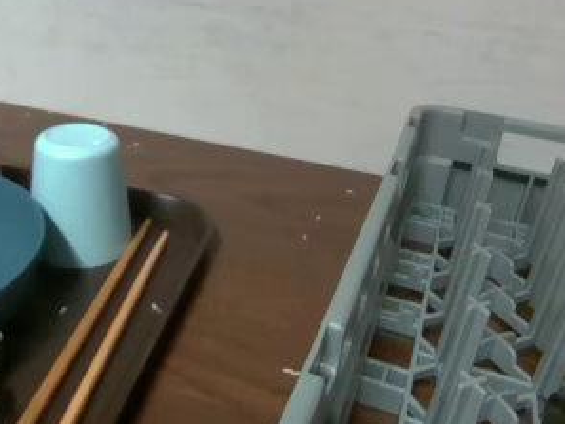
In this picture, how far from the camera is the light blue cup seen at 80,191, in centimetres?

40.7 centimetres.

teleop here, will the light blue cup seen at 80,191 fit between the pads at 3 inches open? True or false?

true

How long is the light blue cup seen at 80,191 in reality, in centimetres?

That's around 10.0 centimetres.

